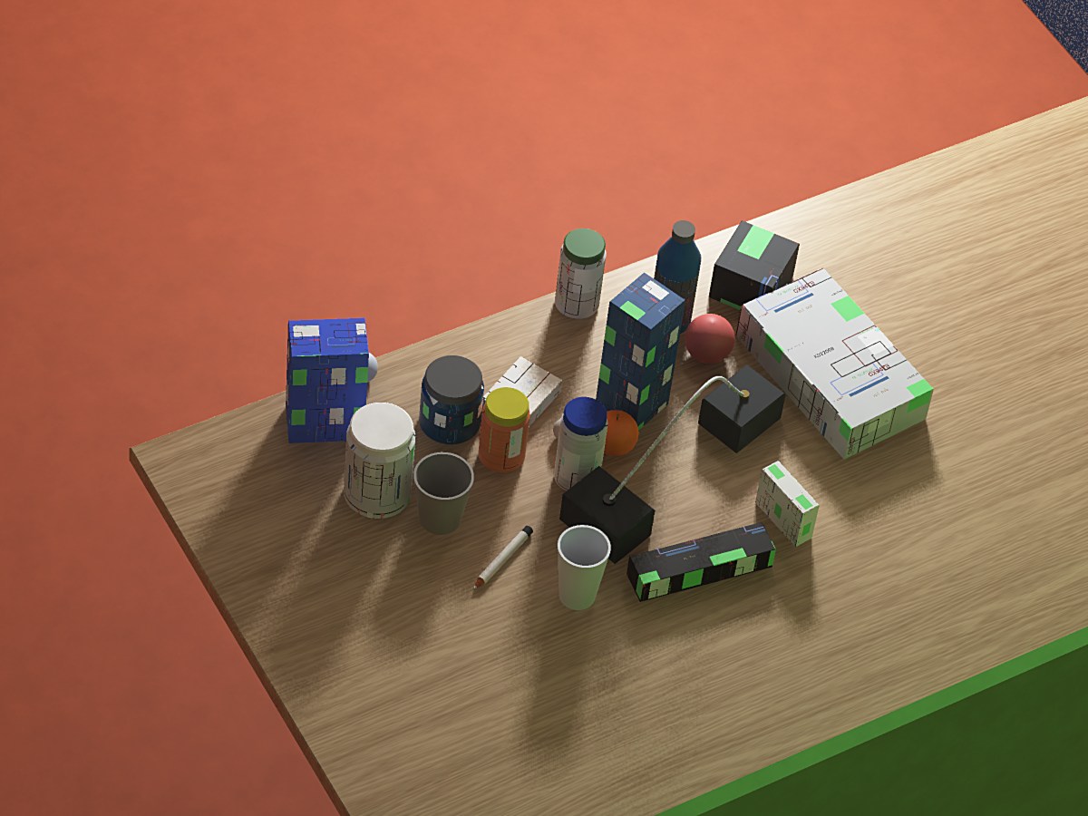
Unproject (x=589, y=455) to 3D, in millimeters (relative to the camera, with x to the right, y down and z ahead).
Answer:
(58, 61, 4307)

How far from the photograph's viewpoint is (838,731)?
416.8 centimetres

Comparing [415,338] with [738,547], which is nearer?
[738,547]

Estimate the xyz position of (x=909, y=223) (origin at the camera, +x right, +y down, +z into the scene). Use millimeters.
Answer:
(511, -258, 4724)

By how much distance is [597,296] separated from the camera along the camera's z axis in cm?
454.2

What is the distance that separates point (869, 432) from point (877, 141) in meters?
1.393

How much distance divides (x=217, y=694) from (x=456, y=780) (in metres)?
0.910

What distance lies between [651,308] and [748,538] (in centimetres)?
31.7

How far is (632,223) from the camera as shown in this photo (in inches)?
219.14

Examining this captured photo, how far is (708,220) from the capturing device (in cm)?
558.3

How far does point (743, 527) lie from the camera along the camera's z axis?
431.0cm

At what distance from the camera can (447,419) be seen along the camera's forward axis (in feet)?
14.309

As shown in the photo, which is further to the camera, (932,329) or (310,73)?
(310,73)

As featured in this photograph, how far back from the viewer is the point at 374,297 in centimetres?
542.0

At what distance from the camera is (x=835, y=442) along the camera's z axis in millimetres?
4445

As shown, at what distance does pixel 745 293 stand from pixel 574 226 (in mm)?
1021

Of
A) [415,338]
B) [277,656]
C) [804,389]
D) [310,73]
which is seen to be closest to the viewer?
[277,656]
